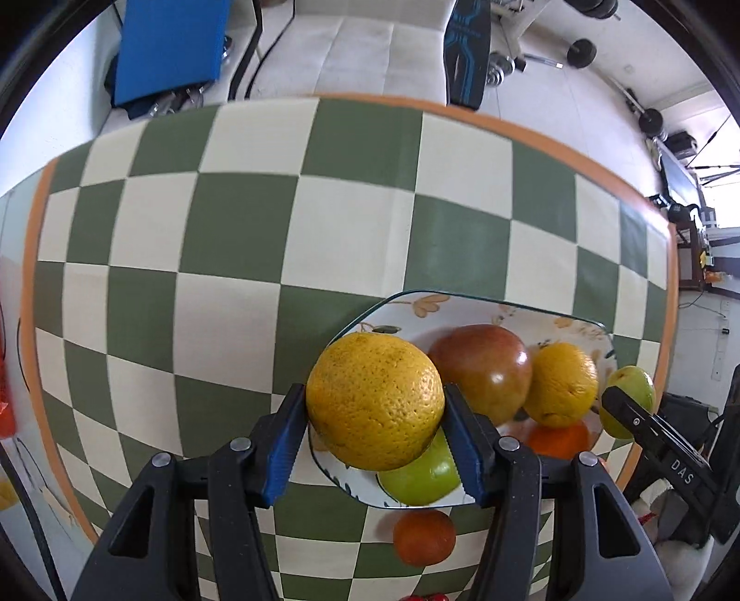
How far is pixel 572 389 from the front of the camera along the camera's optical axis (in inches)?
5.62

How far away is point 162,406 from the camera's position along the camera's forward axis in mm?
172

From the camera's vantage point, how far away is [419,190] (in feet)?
0.601

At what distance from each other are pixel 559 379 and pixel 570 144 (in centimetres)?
152.0

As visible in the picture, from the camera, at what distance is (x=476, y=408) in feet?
0.436

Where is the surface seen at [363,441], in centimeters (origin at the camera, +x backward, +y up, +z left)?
(-8.8, -4.3, 0.3)

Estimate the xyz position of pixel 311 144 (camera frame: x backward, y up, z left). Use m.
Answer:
(-0.171, 0.120, 0.043)

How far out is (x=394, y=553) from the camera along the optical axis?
210 mm

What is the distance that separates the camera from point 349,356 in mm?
100

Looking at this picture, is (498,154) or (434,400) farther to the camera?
(498,154)

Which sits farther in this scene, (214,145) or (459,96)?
(459,96)

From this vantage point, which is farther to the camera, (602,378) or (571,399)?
(602,378)

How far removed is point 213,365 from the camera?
6.92 inches

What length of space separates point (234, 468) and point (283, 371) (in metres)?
0.125

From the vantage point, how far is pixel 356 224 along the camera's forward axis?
0.180 meters

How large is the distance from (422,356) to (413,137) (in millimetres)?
165

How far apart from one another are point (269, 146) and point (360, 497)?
0.255m

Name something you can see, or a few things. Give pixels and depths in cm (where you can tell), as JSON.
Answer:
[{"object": "green apple", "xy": [416, 481], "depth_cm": 14.2}, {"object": "floral plate", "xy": [416, 301], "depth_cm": 16.5}, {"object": "checkered tablecloth", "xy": [240, 231], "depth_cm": 17.1}, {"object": "green fruit", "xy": [635, 385]}, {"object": "red-green apple", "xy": [484, 374], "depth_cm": 13.1}, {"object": "smaller yellow citrus", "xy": [560, 384], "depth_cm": 14.6}]
